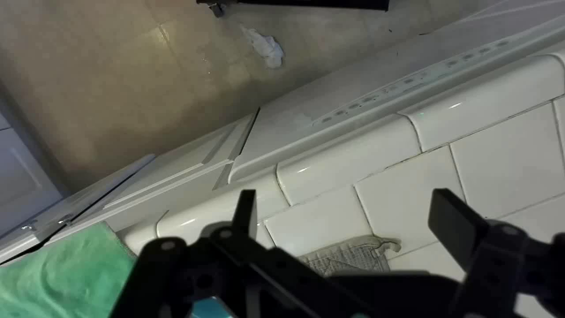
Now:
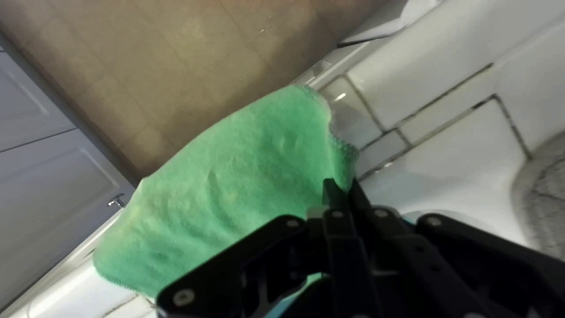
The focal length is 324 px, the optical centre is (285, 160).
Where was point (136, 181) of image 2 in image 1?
[61, 183]
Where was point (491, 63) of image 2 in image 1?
hidden
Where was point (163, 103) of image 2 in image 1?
[102, 119]
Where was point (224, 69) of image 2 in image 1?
[163, 101]
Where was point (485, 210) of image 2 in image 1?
hidden
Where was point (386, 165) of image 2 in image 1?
hidden
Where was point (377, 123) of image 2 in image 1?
hidden
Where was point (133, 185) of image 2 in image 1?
[57, 187]
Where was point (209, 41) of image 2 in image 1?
[154, 76]
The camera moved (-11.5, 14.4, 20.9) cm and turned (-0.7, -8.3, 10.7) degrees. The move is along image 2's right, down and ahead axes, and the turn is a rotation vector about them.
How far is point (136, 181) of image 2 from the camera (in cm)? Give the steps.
Same point in image 1: (61, 183)
Lens distortion: small
With the camera's turn undone = (61, 183) rotated by (0.7, 8.3, -10.7) degrees = (131, 211)
Shift in y = 211 − 181 = 30 px
Pixels from centre = 211 − 160 = 51 px
Depth = (focal length × move down − pixels from centre × move ahead) ÷ shift = (324 × 14.4 − 51 × 20.9) ÷ 30 = (4665.6 − 1065.9) ÷ 30 = 3599.7 ÷ 30 = 120.0 cm
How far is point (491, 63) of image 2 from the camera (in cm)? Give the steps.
Same point in image 1: hidden, so can't triangulate
Estimated depth ≈ 17.7 cm
